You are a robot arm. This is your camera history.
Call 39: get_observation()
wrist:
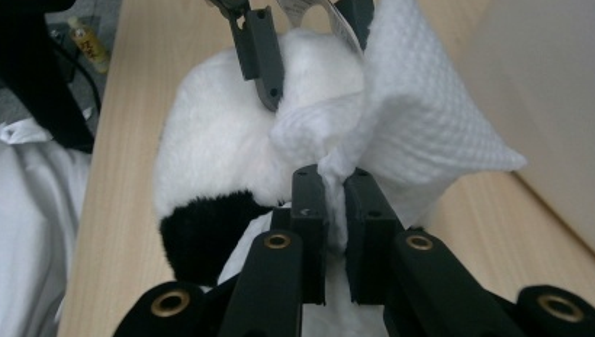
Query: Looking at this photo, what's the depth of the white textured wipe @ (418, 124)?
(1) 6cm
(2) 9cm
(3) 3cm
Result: 2
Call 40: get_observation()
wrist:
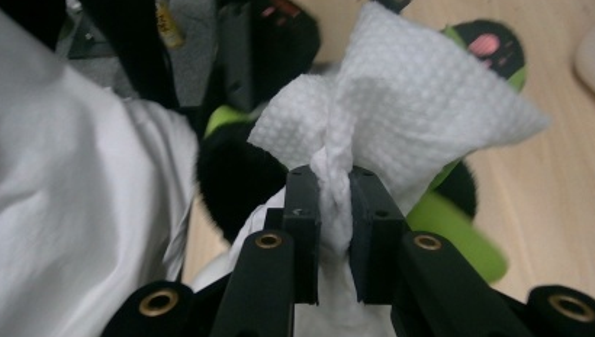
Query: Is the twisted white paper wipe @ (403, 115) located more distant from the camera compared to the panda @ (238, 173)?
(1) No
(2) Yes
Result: 1
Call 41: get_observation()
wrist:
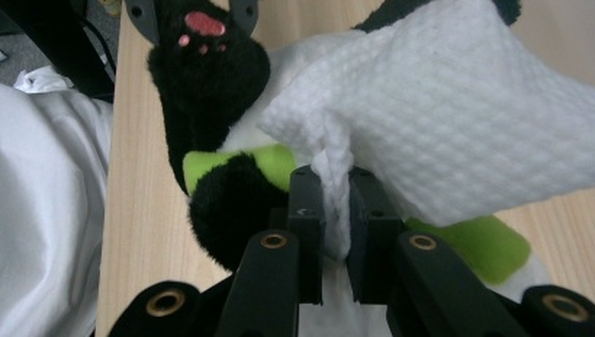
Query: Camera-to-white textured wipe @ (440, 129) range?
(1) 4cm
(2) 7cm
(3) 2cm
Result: 2
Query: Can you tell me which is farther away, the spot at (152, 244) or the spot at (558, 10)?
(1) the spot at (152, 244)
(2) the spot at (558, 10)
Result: 2
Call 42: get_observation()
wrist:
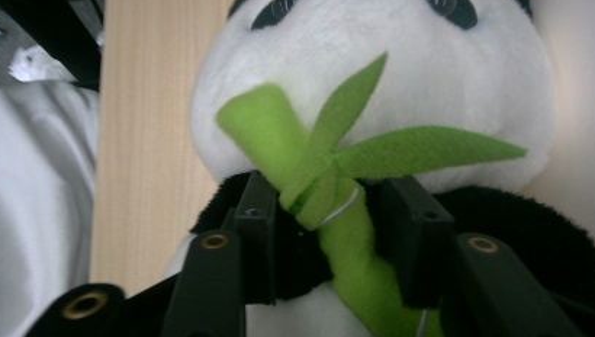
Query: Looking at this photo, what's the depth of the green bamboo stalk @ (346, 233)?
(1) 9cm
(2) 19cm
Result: 1
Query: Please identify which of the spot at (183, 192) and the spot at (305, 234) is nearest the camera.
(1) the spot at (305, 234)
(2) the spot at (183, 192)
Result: 1
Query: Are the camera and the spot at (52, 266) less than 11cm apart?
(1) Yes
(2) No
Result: 2
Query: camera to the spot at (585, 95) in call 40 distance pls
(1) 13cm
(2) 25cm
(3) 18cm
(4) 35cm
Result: 2
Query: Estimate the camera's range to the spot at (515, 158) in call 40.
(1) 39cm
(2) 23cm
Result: 2
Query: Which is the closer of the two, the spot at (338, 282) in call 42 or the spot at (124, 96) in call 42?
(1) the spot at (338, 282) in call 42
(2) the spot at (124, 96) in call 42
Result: 1
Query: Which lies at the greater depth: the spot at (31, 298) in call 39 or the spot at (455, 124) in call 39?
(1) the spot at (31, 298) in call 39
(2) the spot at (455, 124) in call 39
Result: 1
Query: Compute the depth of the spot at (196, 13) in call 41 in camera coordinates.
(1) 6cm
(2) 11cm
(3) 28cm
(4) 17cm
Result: 2
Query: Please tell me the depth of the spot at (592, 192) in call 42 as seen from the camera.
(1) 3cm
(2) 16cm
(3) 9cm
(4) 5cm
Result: 2
